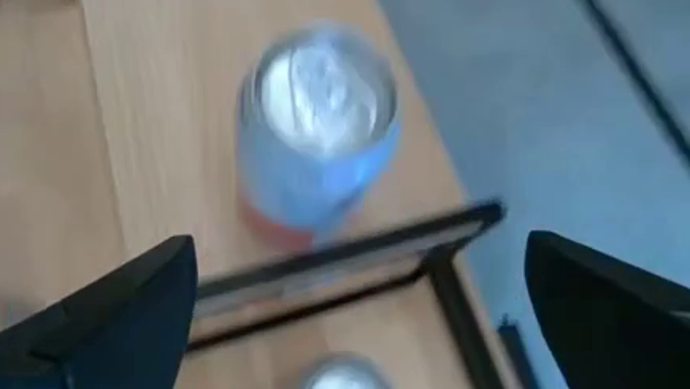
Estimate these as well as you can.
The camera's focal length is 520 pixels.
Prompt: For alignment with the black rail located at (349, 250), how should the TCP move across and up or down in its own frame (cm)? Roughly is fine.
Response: 1cm right, then 7cm down

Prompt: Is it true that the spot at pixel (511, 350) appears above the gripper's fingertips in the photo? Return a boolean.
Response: false

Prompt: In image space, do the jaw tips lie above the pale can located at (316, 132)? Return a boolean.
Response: false

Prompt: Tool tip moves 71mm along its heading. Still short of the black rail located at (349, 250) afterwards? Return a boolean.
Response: true

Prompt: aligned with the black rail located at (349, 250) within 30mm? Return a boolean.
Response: false

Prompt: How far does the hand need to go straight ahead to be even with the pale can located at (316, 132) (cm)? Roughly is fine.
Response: 8cm

